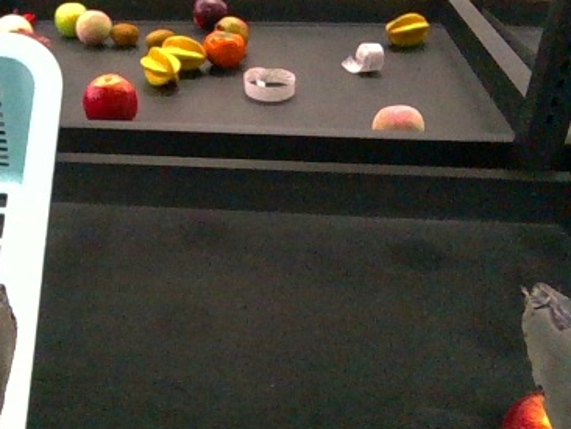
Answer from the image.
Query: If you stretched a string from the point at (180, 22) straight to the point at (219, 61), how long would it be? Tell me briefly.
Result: Estimated: 0.33 m.
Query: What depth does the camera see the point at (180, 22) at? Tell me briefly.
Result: 1.53 m or so.
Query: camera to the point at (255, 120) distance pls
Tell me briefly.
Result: Depth: 1.09 m.
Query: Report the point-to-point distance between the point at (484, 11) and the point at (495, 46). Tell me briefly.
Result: Close to 0.34 m.
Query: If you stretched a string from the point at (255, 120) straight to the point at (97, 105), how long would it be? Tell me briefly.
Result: About 0.28 m, straight-line.
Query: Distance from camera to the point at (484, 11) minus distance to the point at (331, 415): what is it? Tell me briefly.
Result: 0.92 m behind.
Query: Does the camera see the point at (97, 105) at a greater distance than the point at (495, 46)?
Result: no
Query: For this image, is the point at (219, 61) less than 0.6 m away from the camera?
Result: no
